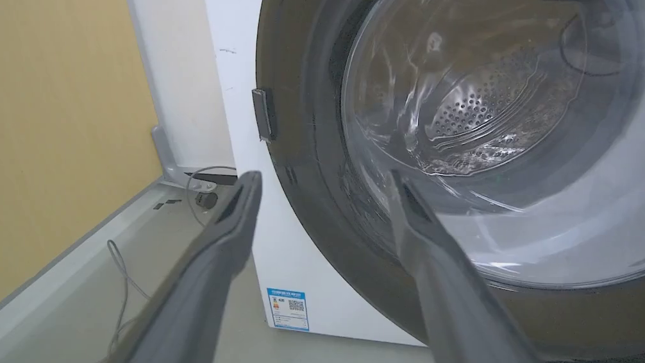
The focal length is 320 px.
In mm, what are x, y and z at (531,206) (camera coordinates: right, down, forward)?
(271, 34, 398)

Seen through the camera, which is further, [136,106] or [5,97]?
[136,106]

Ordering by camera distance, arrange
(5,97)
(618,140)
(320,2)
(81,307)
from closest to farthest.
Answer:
(320,2) < (618,140) < (5,97) < (81,307)

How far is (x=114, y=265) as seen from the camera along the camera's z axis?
0.846 meters

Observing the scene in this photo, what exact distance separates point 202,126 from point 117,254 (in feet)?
1.476

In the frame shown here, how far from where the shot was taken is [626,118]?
321mm

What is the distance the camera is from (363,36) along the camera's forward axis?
0.325m

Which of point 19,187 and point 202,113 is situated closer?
point 19,187

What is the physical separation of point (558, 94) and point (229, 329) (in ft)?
2.260

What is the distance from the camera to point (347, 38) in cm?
32.0

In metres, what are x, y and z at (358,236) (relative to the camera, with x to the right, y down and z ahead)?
(0.046, 0.073, 0.413)

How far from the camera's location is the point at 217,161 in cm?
109.9

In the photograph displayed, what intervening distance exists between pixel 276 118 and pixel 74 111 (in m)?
0.698

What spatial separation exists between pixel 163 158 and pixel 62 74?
0.387m

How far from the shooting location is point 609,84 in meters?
0.310

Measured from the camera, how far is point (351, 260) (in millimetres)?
412

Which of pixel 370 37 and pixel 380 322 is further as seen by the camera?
pixel 380 322

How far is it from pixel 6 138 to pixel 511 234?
3.107ft

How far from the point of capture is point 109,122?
33.32 inches

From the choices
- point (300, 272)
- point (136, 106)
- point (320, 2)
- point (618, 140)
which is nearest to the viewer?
point (320, 2)

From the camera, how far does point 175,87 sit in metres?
0.972

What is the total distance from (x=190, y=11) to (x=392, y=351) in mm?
965

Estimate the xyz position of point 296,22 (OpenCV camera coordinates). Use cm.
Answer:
(-2.7, -15.7, 29.8)
